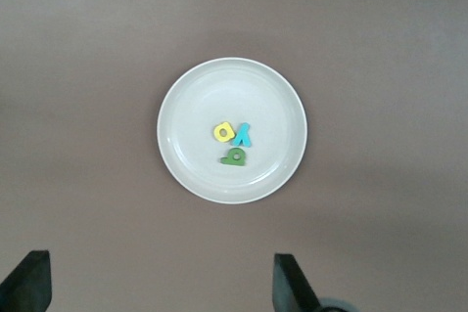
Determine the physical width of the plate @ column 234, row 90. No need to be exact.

20 centimeters

